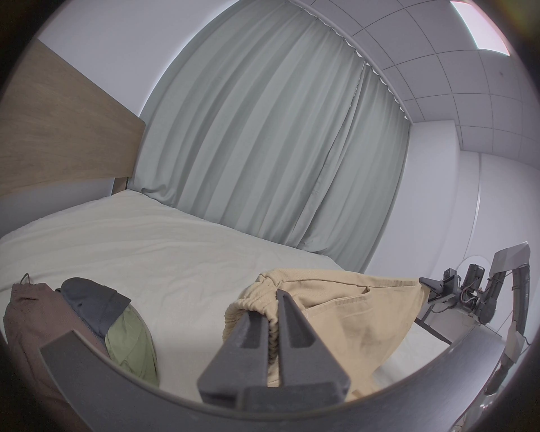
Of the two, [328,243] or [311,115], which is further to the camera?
[328,243]

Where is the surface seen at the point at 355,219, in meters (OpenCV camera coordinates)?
(0.970, 0.032, 1.512)

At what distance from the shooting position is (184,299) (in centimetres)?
31.2

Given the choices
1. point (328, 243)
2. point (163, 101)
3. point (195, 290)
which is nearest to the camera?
point (195, 290)

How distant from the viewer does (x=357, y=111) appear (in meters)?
1.18

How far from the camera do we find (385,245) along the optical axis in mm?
1643

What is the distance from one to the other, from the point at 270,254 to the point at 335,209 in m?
0.87

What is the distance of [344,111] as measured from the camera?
1.16m

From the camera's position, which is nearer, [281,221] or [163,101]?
[163,101]

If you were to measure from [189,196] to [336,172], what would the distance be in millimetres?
1307

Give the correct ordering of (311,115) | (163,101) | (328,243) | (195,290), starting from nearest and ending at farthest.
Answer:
(195,290) < (163,101) < (311,115) < (328,243)

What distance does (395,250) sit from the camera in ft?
4.99

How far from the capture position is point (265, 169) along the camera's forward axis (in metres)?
1.09

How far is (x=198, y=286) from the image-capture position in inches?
15.08

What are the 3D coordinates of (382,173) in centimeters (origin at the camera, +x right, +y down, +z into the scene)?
(140.0, -53.6, 149.6)

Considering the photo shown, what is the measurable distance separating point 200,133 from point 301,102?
0.86m

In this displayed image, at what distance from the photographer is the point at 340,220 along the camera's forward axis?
1.45m

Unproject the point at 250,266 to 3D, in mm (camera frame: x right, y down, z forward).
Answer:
(-91, 233, 660)

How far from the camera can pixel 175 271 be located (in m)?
0.39

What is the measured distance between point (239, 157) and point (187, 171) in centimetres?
38.9

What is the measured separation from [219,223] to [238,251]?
1.504ft

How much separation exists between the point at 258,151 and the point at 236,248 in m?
0.72

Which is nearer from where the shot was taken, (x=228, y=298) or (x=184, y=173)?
(x=228, y=298)
